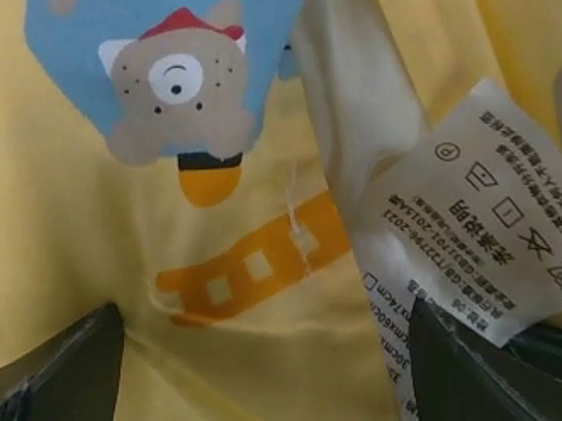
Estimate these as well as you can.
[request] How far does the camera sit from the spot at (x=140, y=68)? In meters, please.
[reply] I'd estimate 0.125 m.
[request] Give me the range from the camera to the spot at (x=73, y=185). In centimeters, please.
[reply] It's 13.3 cm away.
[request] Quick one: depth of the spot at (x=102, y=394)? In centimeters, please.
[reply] I'd say 12.9 cm.
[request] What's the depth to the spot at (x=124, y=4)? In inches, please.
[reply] Depth: 4.9 in.
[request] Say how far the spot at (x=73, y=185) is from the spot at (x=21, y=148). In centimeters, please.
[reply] approx 1.3 cm
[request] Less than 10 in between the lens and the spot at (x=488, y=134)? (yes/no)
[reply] Yes.
